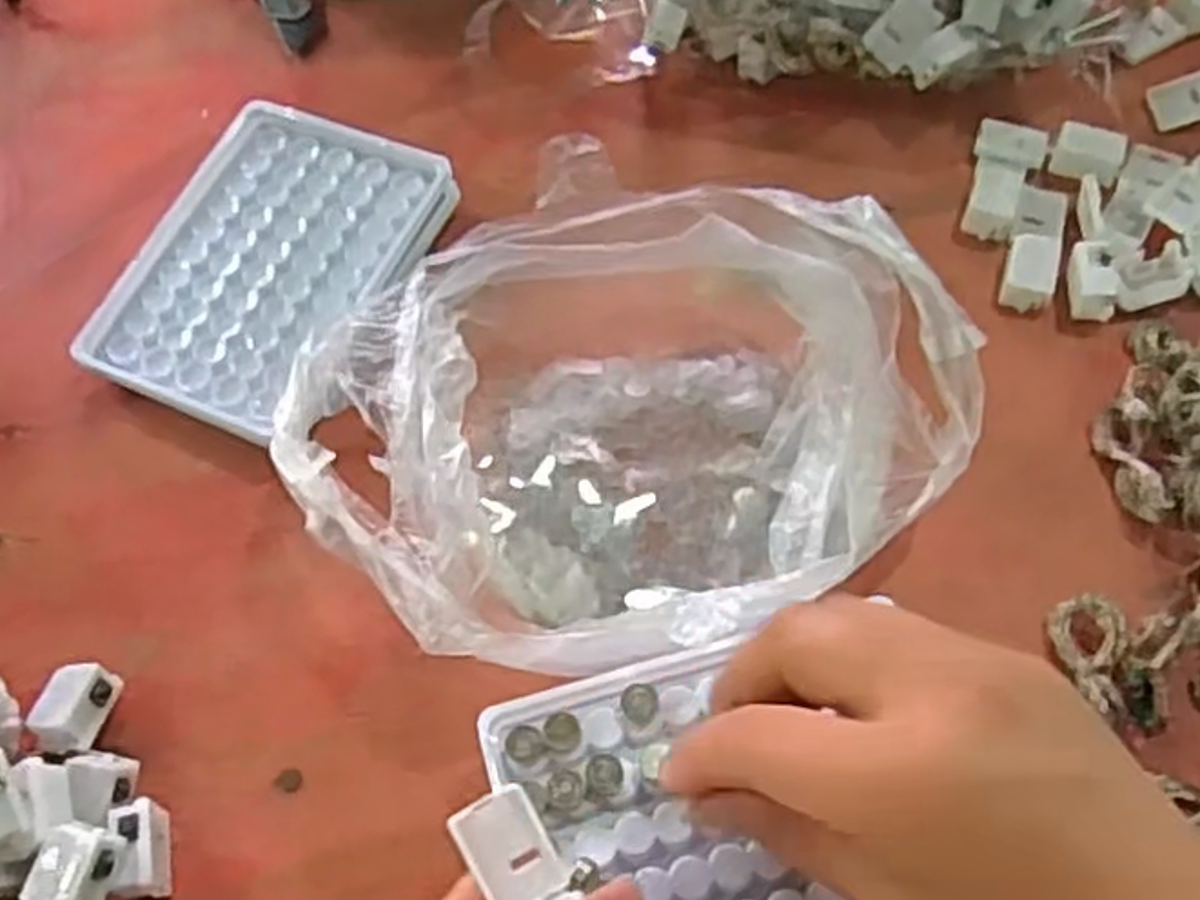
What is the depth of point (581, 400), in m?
0.340
